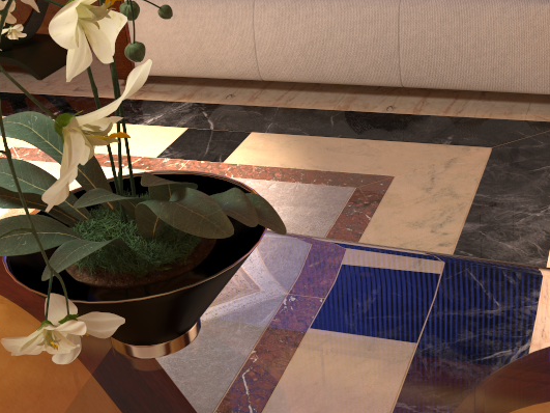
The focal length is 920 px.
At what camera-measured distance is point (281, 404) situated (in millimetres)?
1086

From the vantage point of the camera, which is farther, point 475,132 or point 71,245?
point 475,132

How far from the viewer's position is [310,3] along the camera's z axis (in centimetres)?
315

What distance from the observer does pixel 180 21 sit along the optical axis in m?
3.35

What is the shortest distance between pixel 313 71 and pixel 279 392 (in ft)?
7.40

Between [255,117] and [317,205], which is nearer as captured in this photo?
[317,205]

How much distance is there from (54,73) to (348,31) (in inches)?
54.5

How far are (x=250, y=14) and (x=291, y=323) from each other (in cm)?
218

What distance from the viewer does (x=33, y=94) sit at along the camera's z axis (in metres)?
3.63

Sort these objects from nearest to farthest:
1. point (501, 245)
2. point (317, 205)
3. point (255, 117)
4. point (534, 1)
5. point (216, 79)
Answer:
point (501, 245)
point (317, 205)
point (534, 1)
point (255, 117)
point (216, 79)

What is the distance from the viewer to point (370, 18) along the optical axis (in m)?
3.08

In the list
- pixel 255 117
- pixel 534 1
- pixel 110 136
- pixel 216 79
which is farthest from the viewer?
pixel 216 79

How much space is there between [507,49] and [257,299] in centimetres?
194

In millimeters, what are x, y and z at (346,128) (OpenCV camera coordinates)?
(238, -261, 3048)

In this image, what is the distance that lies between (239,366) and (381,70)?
2139 mm

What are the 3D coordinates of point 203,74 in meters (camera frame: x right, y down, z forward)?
(-0.27, -0.50, 3.43)

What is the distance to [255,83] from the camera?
3515 mm

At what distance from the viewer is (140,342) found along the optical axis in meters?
1.17

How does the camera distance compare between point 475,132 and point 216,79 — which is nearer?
point 475,132

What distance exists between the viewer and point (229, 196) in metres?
1.08

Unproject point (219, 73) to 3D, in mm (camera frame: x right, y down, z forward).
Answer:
(-207, -495, 3397)

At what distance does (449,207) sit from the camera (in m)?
2.50

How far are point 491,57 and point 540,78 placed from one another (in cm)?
17
